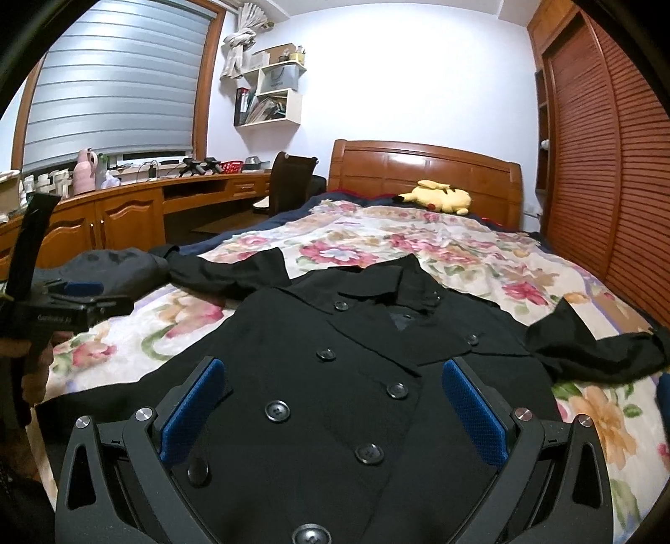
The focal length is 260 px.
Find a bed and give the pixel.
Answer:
[494, 268]

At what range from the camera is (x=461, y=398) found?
0.297 ft

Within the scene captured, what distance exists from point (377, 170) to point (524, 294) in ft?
4.551

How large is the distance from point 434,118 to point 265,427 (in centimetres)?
185.6

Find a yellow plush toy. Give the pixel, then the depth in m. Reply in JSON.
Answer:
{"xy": [438, 197], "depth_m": 1.367}

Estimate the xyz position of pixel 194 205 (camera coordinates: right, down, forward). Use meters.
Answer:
(-0.677, -0.372, 1.134)

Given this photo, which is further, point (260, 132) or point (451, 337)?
point (260, 132)

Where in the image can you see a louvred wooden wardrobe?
(620, 176)

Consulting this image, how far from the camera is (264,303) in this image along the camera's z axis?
0.320 metres

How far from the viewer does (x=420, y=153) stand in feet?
4.894

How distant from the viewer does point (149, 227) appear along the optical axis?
0.904 meters

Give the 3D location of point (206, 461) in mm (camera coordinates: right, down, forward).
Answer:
(-81, 114, 126)

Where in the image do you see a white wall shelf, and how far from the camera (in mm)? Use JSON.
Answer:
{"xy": [272, 96], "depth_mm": 1516}

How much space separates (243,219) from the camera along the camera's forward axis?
1344mm

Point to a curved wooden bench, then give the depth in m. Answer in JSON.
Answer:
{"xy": [138, 205], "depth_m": 0.827}

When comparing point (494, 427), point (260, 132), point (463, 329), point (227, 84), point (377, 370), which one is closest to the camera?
point (494, 427)

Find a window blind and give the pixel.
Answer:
(113,84)

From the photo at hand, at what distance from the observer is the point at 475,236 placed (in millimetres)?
1038

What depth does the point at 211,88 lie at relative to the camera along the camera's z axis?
129.3cm

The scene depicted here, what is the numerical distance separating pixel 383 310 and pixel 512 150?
1.729 meters

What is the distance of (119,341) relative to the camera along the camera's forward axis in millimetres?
244

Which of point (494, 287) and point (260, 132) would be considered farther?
point (260, 132)

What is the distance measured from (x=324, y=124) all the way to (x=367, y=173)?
1.638ft
